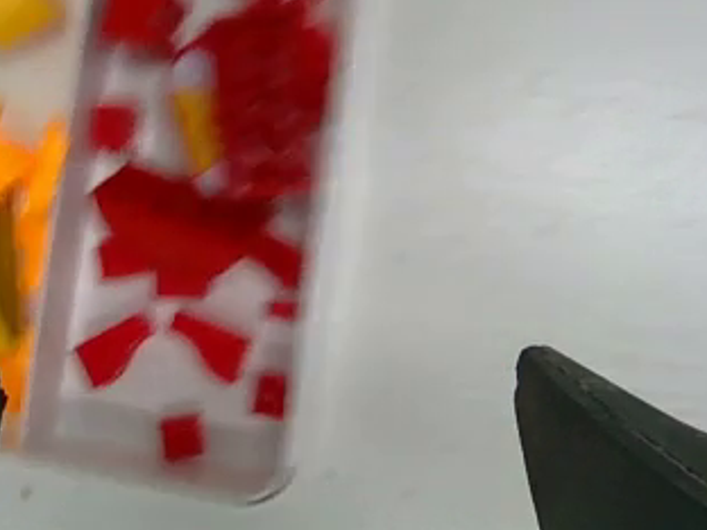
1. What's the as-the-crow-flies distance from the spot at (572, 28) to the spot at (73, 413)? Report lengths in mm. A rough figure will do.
~247 millimetres
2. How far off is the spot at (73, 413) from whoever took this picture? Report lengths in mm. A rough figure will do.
Its depth is about 356 millimetres.
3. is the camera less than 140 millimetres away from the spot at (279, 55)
No.
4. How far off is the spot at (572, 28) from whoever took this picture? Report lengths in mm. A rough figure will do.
About 344 millimetres.
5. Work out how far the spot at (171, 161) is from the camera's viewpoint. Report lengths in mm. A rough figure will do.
The camera is 351 millimetres from the spot at (171, 161).
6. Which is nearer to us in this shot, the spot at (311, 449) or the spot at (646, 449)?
Going with the spot at (646, 449).
